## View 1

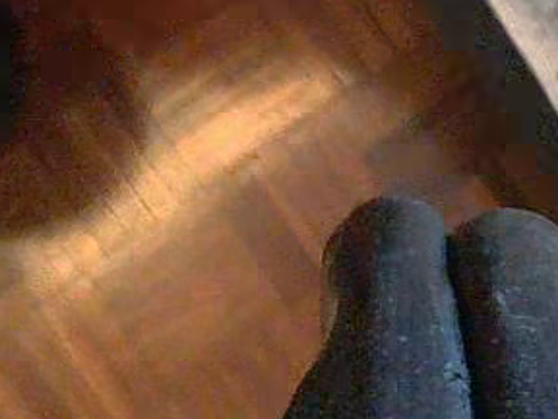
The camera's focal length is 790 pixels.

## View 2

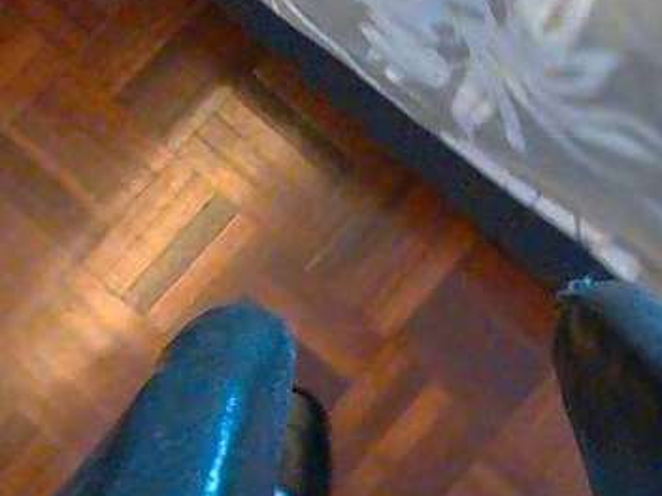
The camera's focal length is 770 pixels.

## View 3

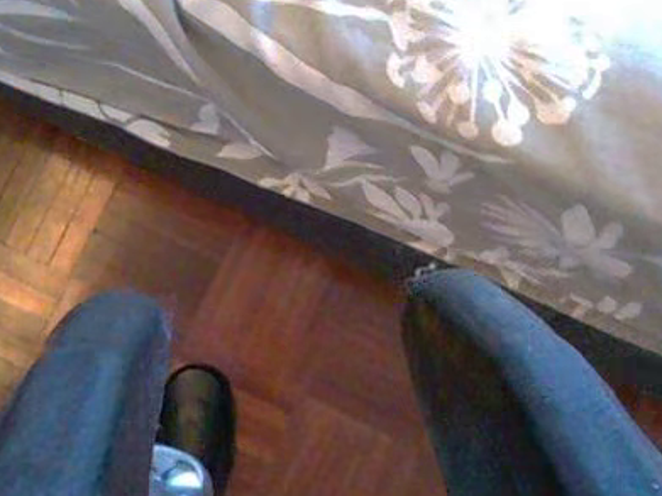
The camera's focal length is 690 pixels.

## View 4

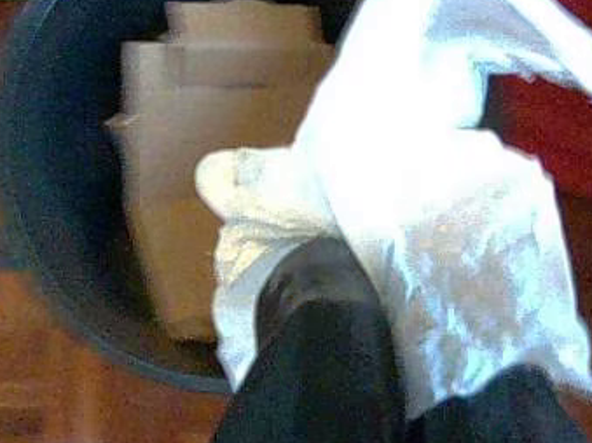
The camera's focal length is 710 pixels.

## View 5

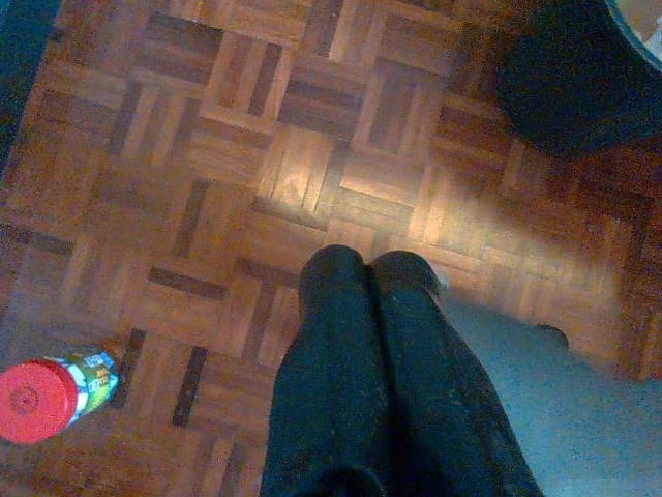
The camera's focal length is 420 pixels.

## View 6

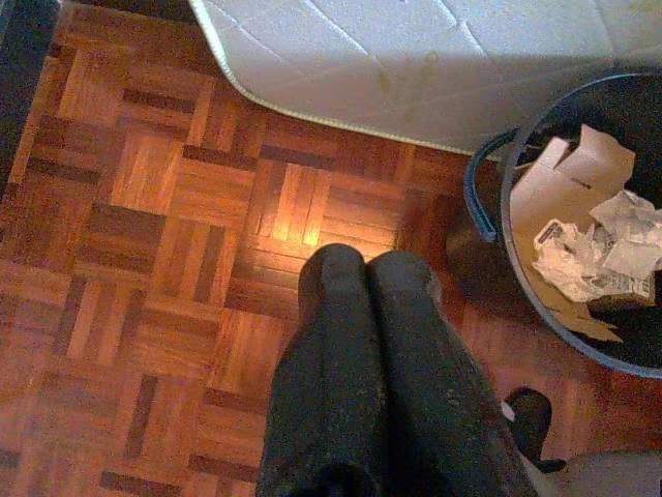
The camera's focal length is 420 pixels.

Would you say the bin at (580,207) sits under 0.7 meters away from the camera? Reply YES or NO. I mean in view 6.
YES
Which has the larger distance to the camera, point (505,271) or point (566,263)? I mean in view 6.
point (566,263)
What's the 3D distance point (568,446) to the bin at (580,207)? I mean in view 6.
around 0.376 meters
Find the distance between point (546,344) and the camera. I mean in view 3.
around 0.076 meters
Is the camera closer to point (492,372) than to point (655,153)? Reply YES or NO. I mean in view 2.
NO
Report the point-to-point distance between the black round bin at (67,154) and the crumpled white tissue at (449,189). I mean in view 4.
around 0.456 meters
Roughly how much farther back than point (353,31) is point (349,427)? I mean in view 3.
around 0.392 meters
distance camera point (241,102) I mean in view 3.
around 0.333 meters
